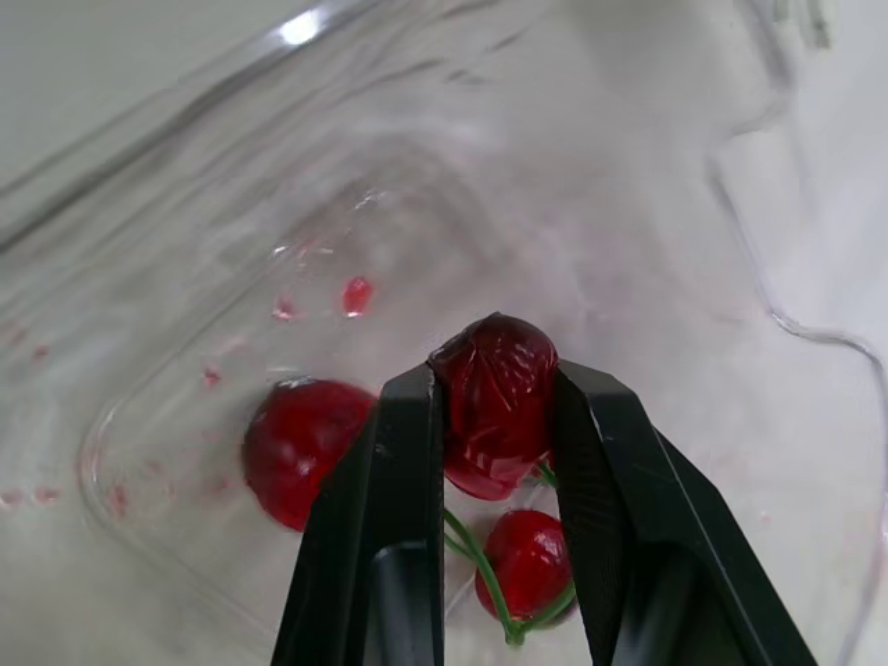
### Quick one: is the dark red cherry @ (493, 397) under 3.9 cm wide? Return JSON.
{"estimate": true}

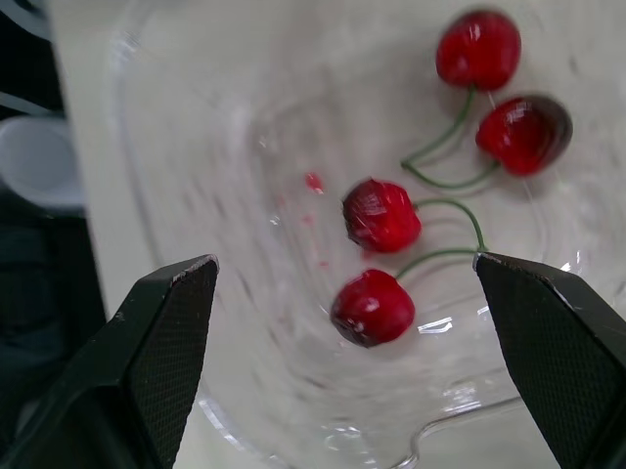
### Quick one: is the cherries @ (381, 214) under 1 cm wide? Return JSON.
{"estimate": false}

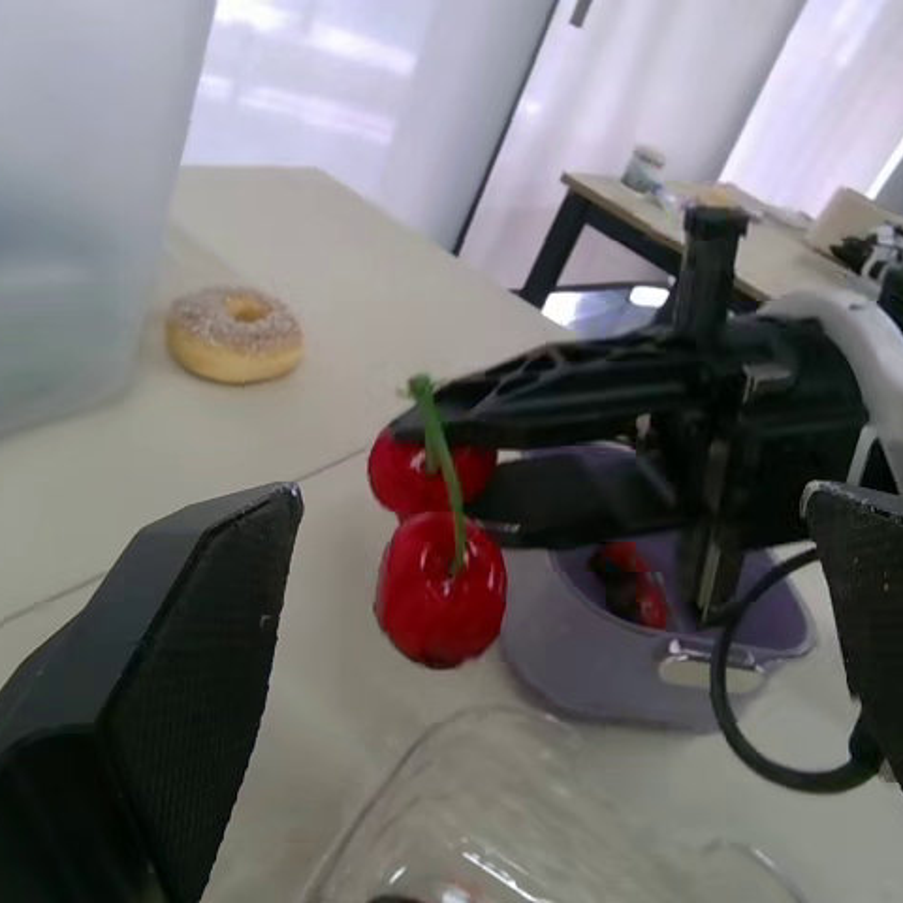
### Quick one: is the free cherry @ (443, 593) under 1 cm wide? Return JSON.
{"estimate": false}

